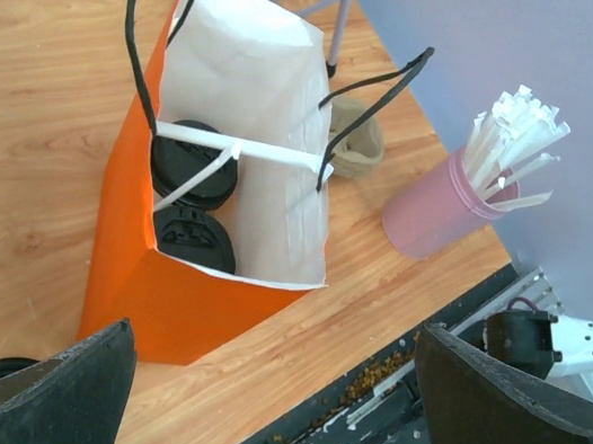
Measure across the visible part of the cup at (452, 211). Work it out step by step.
True size ~ 9.8 cm
Edge pixels: (425, 174), (468, 233)
Apparent size = sqrt((468 - 425)**2 + (233 - 174)**2) = 73 px
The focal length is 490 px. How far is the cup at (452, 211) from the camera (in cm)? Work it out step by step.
Distance from the camera = focal length * true size / apparent size = 490 * 9.8 / 73 = 65.8 cm
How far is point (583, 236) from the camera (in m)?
0.794
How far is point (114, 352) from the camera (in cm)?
12.9
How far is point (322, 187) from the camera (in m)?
0.322
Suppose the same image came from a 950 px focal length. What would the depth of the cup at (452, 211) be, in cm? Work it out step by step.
Distance from the camera = focal length * true size / apparent size = 950 * 9.8 / 73 = 127.5 cm
